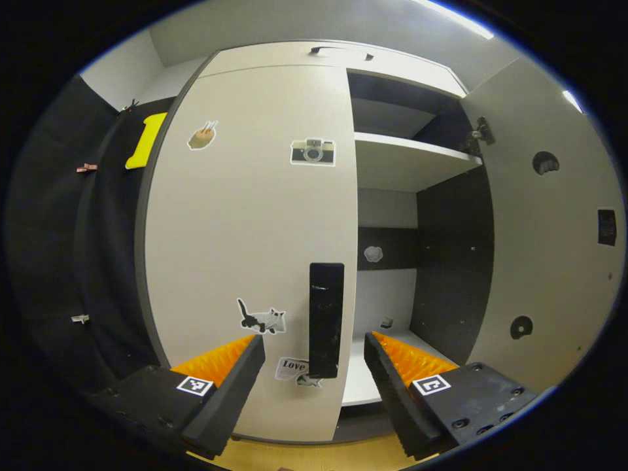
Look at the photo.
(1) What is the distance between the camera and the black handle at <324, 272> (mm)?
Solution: about 175 millimetres
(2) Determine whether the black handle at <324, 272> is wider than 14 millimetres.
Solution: yes
